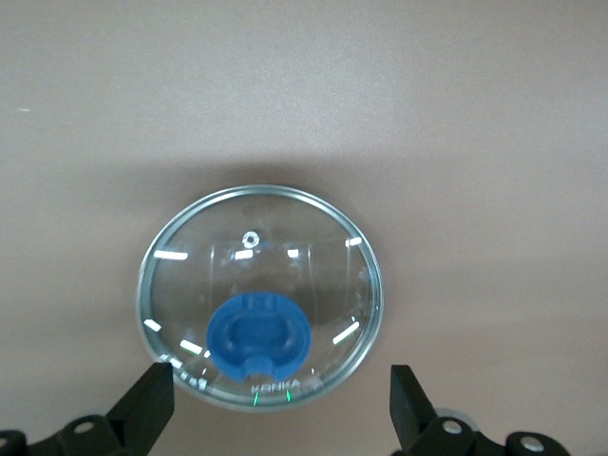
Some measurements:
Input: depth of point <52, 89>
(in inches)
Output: Approximately 8.7 in.
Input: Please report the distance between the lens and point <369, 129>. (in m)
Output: Approximately 0.244 m.
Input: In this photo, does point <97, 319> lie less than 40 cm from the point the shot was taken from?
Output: Yes.
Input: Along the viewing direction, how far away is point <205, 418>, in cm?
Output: Approximately 28.5 cm.
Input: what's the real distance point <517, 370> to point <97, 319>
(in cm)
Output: Approximately 32.7 cm.
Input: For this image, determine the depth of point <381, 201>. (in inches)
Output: Approximately 10.1 in.
